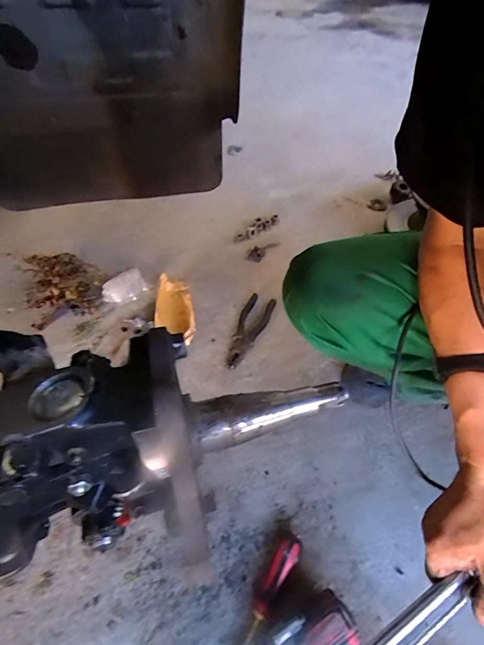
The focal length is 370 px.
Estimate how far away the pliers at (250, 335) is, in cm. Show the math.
Edge pixels: (269, 301), (235, 368)
Physical size across the view: about 15.8 cm
Apparent size = sqrt((269 - 235)^2 + (368 - 301)^2) = 75 px
Distance = focal length * physical size / apparent size = 370 * 15.8 / 75 = 77.9 cm
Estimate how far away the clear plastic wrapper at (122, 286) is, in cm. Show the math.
Edge pixels: (102, 299), (143, 278)
Physical size across the view: about 10.6 cm
Apparent size = sqrt((143 - 102)^2 + (299 - 278)^2) = 46 px
Distance = focal length * physical size / apparent size = 370 * 10.6 / 46 = 85.3 cm
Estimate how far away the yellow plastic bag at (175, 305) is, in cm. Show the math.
Edge pixels: (162, 273), (188, 345)
Physical size across the view: about 16.6 cm
Apparent size = sqrt((188 - 162)^2 + (345 - 273)^2) = 77 px
Distance = focal length * physical size / apparent size = 370 * 16.6 / 77 = 79.8 cm
